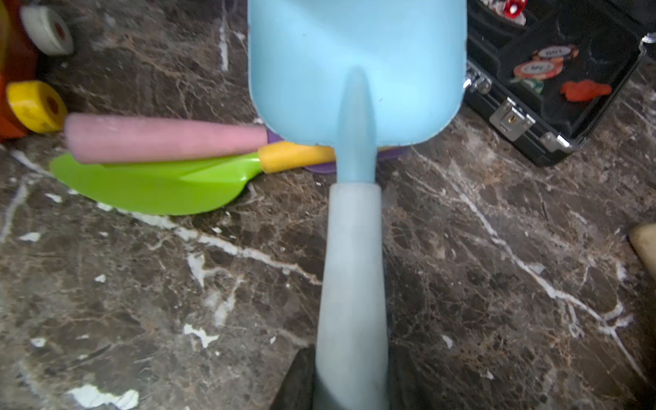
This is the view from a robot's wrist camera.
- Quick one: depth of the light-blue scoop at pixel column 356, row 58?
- ~10.3 centimeters
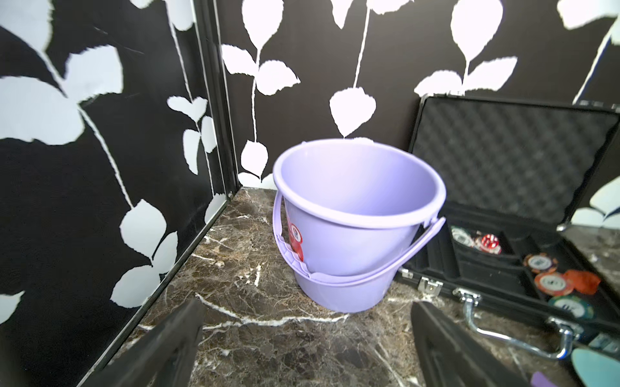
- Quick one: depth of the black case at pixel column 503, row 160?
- ~42.2 centimeters
